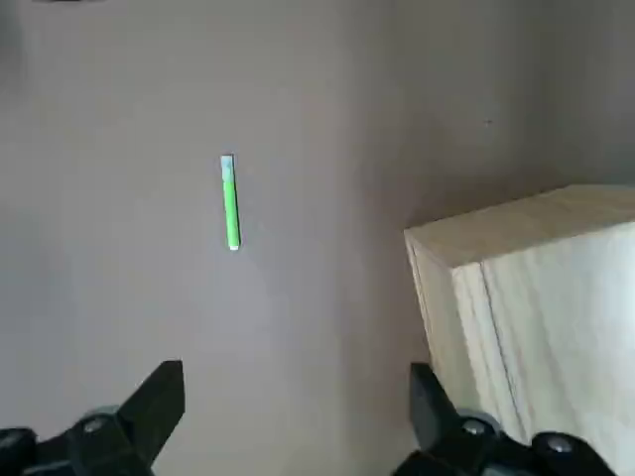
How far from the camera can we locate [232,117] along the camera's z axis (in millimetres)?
529

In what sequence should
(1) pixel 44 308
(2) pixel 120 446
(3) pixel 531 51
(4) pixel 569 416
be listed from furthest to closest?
(1) pixel 44 308
(3) pixel 531 51
(4) pixel 569 416
(2) pixel 120 446

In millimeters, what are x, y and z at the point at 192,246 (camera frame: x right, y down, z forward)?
(-183, 4, 558)

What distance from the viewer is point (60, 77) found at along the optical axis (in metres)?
0.52

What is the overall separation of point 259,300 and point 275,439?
233 millimetres

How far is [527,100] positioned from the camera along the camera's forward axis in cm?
52.2

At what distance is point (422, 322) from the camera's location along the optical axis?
0.58m

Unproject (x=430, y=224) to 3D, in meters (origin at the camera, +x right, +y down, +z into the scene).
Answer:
(0.157, -0.027, 0.545)

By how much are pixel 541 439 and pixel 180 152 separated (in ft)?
1.76

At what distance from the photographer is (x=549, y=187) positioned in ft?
1.78

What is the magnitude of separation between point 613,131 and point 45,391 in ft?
3.03

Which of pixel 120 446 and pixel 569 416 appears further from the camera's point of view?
pixel 569 416

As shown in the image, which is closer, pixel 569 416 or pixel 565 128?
pixel 569 416

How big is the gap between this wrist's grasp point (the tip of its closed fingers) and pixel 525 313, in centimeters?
28.6

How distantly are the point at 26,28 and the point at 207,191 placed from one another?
0.32m

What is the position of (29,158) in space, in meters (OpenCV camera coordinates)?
(-0.408, -0.120, 0.537)

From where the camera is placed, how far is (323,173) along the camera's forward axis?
1.771 feet

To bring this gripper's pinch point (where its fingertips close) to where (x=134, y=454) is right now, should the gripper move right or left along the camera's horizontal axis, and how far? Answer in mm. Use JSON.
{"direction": "left", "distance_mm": 31}

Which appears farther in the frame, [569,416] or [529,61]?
[529,61]

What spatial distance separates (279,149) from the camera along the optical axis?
53.5 cm

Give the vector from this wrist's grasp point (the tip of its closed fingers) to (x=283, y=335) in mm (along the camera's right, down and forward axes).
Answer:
(-46, 89, 426)

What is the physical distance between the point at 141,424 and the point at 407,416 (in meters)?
0.58

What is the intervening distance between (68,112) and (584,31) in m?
0.70

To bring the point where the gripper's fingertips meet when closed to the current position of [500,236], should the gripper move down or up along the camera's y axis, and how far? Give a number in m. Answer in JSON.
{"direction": "up", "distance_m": 0.058}

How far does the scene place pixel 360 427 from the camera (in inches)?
23.98

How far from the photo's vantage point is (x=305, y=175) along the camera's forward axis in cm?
54.1

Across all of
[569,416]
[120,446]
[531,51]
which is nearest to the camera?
[120,446]
